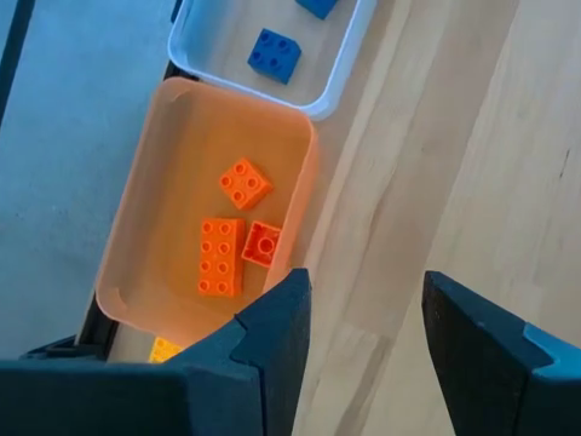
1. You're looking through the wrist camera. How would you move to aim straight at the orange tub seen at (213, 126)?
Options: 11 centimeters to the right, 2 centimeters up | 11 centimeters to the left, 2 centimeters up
11 centimeters to the left, 2 centimeters up
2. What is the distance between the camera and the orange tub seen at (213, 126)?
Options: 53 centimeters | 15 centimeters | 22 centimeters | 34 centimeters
34 centimeters
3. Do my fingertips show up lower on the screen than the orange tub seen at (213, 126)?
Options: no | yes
yes
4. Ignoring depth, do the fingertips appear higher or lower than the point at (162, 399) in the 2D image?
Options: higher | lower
higher
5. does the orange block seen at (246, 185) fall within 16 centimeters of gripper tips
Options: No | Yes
No
